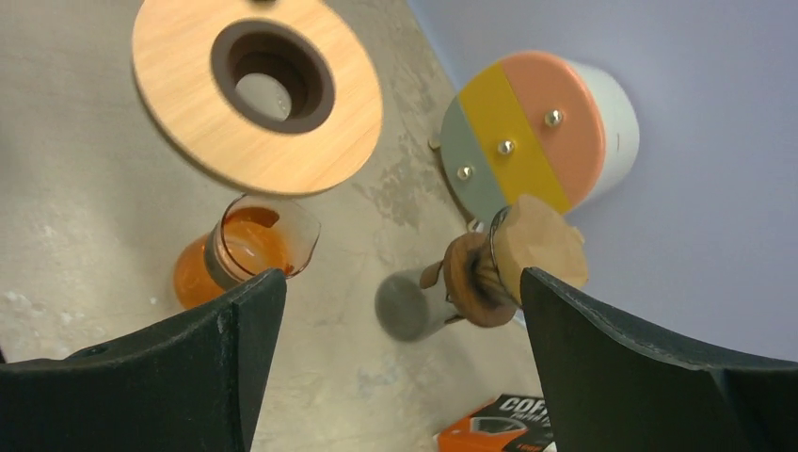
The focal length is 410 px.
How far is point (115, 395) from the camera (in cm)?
6.2
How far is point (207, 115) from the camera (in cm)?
17.5
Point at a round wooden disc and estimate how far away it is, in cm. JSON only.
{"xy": [295, 157], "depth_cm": 19.4}
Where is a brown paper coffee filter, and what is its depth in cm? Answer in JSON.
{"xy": [538, 242], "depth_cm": 36.0}
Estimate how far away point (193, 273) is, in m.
0.35
